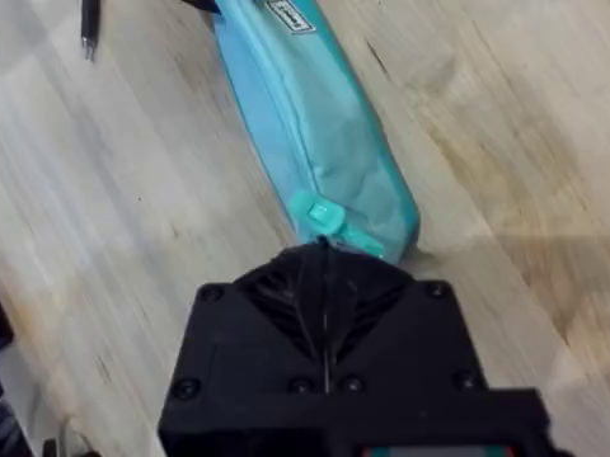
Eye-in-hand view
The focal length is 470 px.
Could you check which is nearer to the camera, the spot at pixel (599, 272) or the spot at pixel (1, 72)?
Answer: The spot at pixel (599, 272).
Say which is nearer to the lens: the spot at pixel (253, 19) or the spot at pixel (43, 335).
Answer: The spot at pixel (253, 19).
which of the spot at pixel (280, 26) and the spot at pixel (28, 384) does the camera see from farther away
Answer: The spot at pixel (28, 384).
